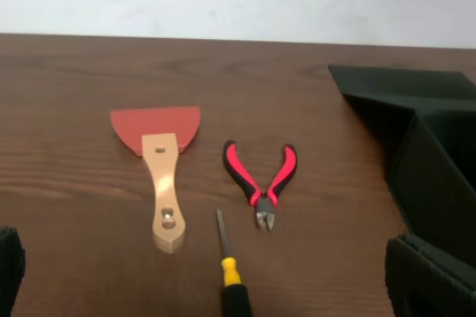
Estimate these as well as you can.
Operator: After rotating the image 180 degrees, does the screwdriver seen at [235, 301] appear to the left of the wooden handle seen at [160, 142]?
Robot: Yes
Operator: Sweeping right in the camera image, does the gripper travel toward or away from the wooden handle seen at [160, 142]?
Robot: Away from
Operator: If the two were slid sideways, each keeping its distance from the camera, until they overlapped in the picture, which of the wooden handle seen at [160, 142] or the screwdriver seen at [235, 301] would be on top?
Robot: The screwdriver
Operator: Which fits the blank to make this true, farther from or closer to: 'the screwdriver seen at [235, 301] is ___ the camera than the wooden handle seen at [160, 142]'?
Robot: Closer to
